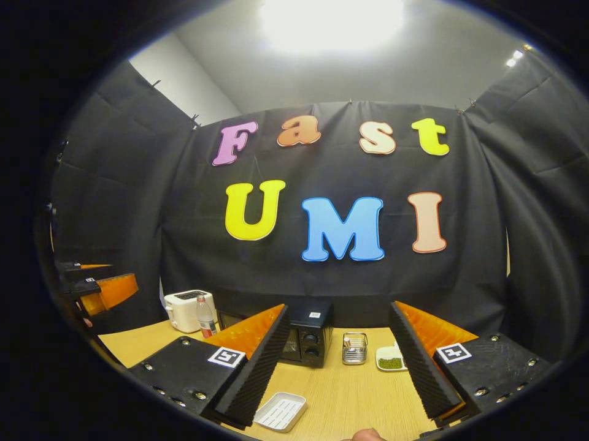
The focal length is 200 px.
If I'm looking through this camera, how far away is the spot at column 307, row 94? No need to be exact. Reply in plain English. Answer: About 194 centimetres.
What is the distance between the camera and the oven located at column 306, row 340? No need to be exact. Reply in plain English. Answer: I'd estimate 42 centimetres.
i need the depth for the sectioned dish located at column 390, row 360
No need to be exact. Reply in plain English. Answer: 38 centimetres or so.
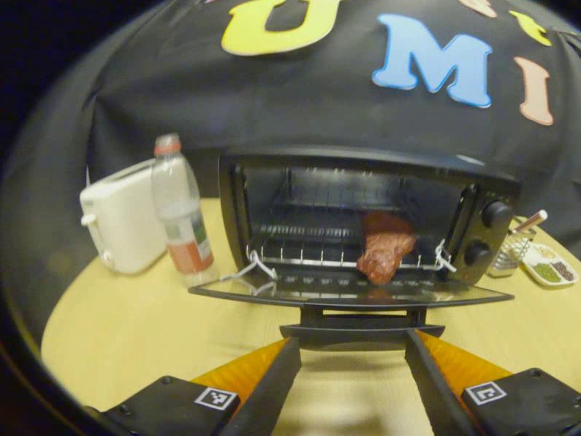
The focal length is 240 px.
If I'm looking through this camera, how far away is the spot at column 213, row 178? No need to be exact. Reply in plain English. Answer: About 63 centimetres.
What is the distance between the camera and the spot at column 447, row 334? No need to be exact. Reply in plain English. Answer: I'd estimate 19 centimetres.
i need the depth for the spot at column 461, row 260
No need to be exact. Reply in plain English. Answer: 22 centimetres or so.
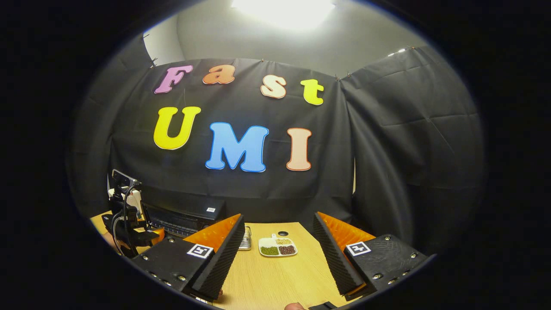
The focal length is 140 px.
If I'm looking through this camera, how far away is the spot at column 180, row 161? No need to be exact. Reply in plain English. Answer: About 67 centimetres.
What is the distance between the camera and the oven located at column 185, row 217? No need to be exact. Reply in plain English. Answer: I'd estimate 35 centimetres.
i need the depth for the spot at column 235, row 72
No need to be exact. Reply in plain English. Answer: 78 centimetres or so.
